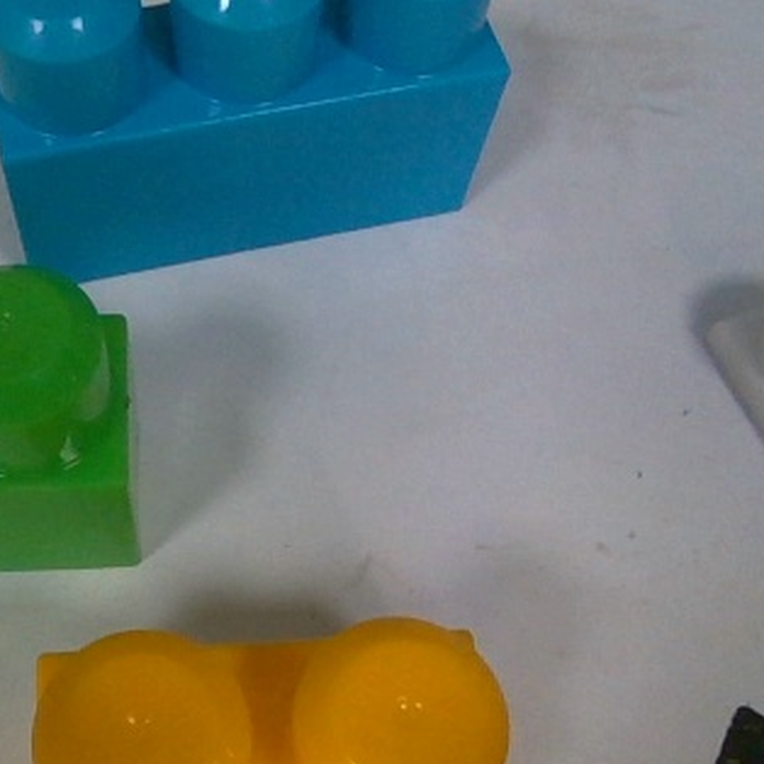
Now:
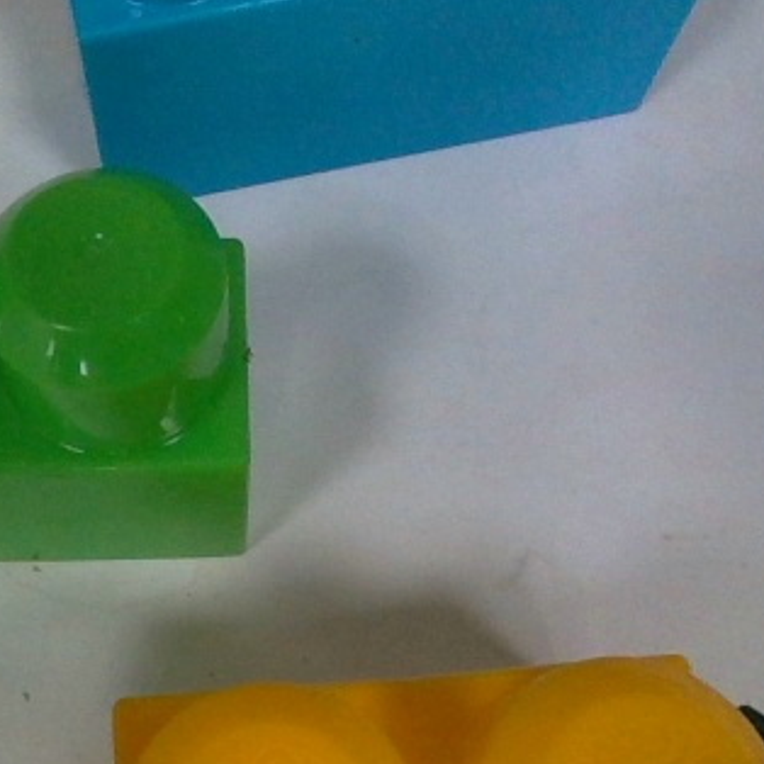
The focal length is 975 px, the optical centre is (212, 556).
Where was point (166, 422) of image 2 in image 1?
[64, 452]
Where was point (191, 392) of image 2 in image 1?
[82, 431]
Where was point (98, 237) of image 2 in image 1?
[8, 315]
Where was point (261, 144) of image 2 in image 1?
[153, 238]
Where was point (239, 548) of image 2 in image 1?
[135, 559]
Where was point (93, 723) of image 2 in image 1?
[16, 702]
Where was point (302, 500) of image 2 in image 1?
[187, 521]
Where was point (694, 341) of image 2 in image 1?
[503, 393]
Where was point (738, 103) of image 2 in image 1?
[541, 204]
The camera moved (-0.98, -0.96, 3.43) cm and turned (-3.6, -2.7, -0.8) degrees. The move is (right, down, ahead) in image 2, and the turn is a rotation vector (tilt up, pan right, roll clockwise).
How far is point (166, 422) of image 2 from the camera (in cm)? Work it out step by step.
In image 1: (64, 452)
Lens distortion: small
Without the rotation = (64, 452) rotated by (3.6, 2.7, 0.8) degrees = (112, 389)
Disparity in x = 112 − 166 = -54 px
Pixels from centre = 112 − 212 = -100 px
Depth = (focal length × move right − pixels from centre × move ahead) / disparity = (975 × (-0.98) − (-100) × 3.43) / (-54) = (-955.5 − (-343)) / (-54) = -612.5 / (-54) = 11.3 cm
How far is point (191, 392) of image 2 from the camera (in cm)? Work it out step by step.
In image 1: (82, 431)
Lens distortion: small
Without the rotation = (82, 431) rotated by (3.6, 2.7, 0.8) degrees = (130, 367)
Disparity in x = 130 − 191 = -61 px
Pixels from centre = 130 − 212 = -82 px
Depth = (focal length × move right − pixels from centre × move ahead) / disparity = (975 × (-0.98) − (-82) × 3.43) / (-61) = (-955.5 − (-281.26)) / (-61) = -674.24 / (-61) = 11.1 cm
